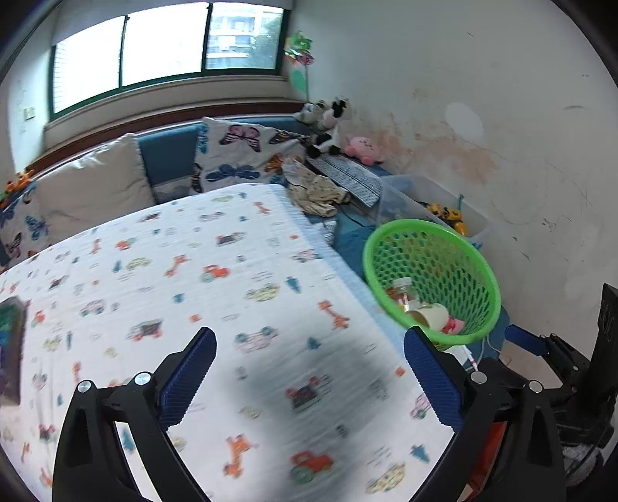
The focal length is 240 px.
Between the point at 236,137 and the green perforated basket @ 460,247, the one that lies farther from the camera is the point at 236,137.
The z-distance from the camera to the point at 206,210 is 46.4 centimetres.
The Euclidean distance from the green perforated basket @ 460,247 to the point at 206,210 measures 54.0 centimetres.
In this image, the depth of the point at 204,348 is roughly 9.6 centimetres.
